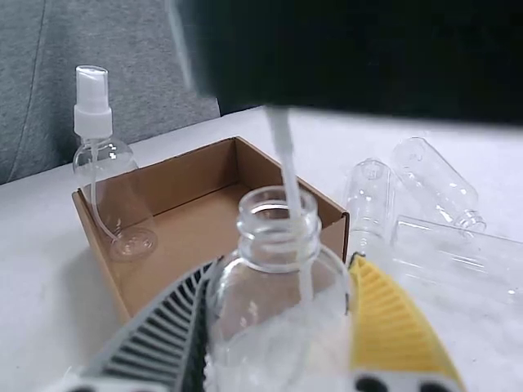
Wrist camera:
Operator: How far back from the lens is the cardboard box, in centimetres?
Robot: 35.4
Operator: Compute the norm of the vector from the cap at (93, 114) to the grey cushioned backrest at (50, 36). Measure in centimetres.
Robot: 21.8
Operator: Is the bottle at (122, 216) or the grey cushioned backrest at (50, 36) the nearer one?
Robot: bottle
Operator: Give me the range from the camera to the cap. Measure in centimetres.
Robot: 23.9
